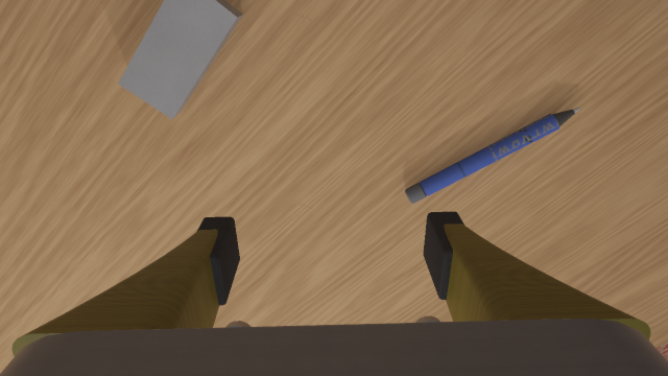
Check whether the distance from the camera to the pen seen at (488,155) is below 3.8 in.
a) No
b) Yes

a) No

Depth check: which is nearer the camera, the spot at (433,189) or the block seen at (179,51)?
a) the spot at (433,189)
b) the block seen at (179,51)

b) the block seen at (179,51)

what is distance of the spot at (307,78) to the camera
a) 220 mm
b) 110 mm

a) 220 mm

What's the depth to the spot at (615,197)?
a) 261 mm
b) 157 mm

a) 261 mm

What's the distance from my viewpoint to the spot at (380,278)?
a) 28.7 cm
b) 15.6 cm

a) 28.7 cm

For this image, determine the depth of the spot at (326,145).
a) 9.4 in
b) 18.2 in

a) 9.4 in

